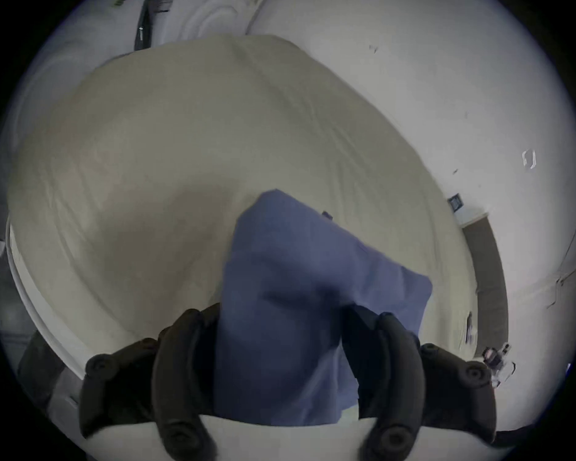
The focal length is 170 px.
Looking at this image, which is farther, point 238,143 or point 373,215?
point 373,215

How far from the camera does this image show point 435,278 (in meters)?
0.35

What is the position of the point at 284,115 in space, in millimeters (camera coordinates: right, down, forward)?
(-6, -187, 245)

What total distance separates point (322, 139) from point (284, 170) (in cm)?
12.9

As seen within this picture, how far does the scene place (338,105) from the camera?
1.427ft

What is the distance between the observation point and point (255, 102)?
226mm

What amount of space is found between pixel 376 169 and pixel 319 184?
0.22 meters

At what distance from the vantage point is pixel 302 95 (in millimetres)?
321

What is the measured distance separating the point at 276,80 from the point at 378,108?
31.03 inches

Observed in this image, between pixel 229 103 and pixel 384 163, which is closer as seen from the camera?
pixel 229 103

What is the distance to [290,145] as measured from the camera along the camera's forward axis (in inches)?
8.69

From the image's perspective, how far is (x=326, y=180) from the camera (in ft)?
0.75

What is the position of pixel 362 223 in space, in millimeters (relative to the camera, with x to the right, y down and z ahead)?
(106, -10, 235)

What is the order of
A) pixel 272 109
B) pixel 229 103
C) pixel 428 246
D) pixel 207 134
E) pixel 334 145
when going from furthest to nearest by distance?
pixel 428 246
pixel 334 145
pixel 272 109
pixel 229 103
pixel 207 134

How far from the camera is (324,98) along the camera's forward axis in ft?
1.30

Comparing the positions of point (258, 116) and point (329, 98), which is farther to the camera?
point (329, 98)

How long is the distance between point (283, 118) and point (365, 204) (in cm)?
19.0

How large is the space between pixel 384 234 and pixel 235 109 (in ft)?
0.99

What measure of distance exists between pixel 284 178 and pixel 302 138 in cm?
9.4

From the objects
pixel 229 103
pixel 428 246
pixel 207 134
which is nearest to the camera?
pixel 207 134

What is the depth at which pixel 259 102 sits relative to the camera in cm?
23.0

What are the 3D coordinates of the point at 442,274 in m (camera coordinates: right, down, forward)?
(0.486, 0.138, 0.394)

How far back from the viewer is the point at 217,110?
0.19m
